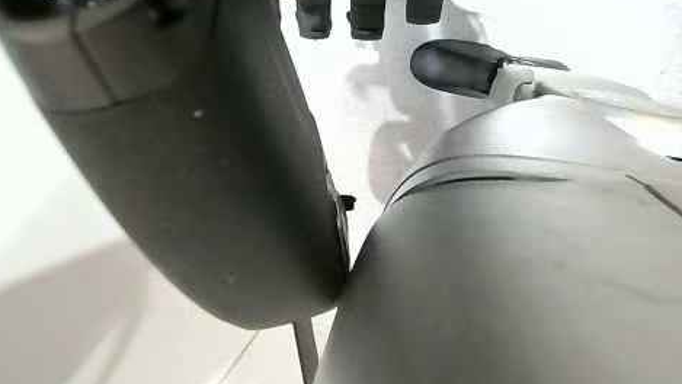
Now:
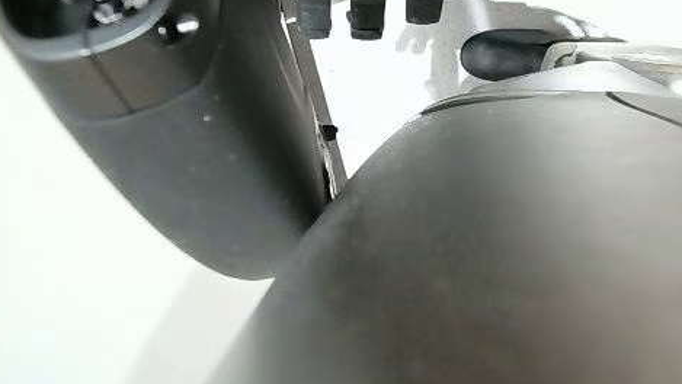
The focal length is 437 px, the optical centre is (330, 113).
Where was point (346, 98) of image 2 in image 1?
hidden
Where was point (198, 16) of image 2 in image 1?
moved
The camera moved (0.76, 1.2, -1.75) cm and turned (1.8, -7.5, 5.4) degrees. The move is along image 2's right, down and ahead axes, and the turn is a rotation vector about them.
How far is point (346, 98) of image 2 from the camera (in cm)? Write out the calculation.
Same point in image 1: hidden, so can't triangulate
Estimated depth ~ 79.4 cm
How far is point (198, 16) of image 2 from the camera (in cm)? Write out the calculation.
Same point in image 1: it moved, so can't triangulate
Estimated depth ~ 4.9 cm
